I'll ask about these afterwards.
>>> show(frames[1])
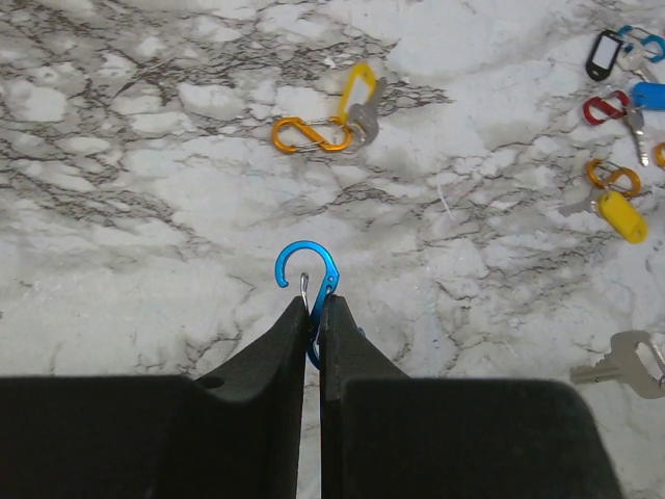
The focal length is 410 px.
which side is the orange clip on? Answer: right
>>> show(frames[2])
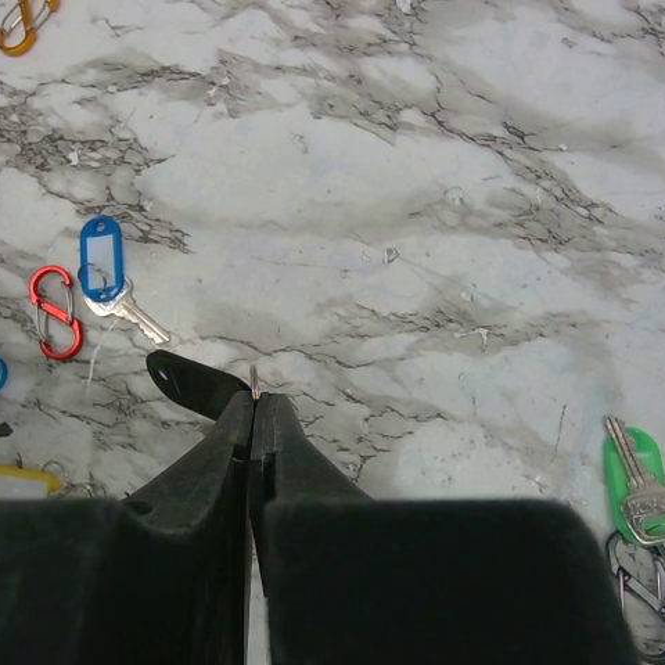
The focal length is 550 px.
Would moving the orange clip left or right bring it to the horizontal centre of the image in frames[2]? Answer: right
